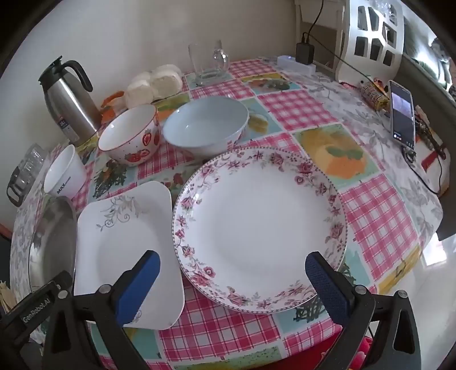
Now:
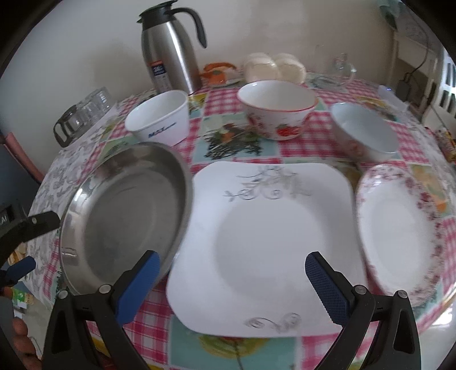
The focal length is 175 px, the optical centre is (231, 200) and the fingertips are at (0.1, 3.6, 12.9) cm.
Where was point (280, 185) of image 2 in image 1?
[127, 209]
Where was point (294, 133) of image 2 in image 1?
[144, 156]
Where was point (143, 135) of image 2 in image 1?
[54, 193]
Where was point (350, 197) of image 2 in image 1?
[171, 205]
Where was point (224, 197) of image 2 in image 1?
[97, 229]
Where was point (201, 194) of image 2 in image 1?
[84, 231]
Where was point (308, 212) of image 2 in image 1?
[147, 227]
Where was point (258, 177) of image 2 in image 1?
[112, 207]
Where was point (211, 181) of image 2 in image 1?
[87, 220]
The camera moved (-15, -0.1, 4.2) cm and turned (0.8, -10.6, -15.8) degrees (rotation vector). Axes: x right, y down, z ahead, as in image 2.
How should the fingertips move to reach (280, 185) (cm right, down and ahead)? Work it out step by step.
In image 1: (127, 209)
Lens distortion: too large to triangulate
Depth by eye: about 18.5 cm
Right of the camera: about 5.4 cm
Down from the camera: about -1.6 cm
From the fingertips = (right, down, depth) - fingertips = (5.4, -1.6, 18.5) - (0.1, 3.6, 12.9) = (5.3, -5.2, 5.6) cm
Between the fingers? no
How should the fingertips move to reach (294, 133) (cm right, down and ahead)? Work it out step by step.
In image 1: (144, 156)
Lens distortion: too large to triangulate
Depth by eye: about 21.7 cm
Right of the camera: about 8.7 cm
Down from the camera: about -9.1 cm
From the fingertips = (right, down, depth) - fingertips = (8.7, -9.1, 21.7) - (0.1, 3.6, 12.9) = (8.6, -12.7, 8.8) cm
Between the fingers? no
